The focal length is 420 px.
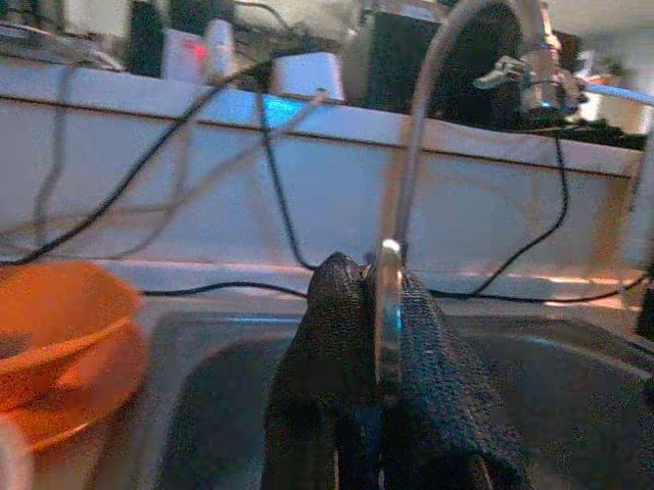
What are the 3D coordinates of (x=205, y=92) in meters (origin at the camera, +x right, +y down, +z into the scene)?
(-0.125, -0.155, 0.413)

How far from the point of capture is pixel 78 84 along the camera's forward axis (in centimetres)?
38.9

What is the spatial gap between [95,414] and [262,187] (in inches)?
11.01

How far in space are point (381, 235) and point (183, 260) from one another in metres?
0.237

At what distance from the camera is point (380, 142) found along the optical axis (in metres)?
0.476

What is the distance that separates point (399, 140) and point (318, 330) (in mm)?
439

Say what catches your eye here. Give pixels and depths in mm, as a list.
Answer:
- metal utensil (387, 307): 66 mm

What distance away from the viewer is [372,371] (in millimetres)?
62

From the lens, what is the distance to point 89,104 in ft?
1.296

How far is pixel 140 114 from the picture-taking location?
0.411 meters

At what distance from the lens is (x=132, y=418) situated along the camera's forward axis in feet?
0.872

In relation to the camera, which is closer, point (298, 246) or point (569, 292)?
point (298, 246)

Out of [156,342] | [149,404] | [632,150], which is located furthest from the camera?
[632,150]

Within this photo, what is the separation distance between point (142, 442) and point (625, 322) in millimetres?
590

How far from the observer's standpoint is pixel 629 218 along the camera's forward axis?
53.0 cm

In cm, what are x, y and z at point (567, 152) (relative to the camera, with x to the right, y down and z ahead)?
(31.7, -12.6, 55.0)

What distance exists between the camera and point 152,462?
9.22 inches

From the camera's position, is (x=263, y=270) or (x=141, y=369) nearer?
(x=141, y=369)
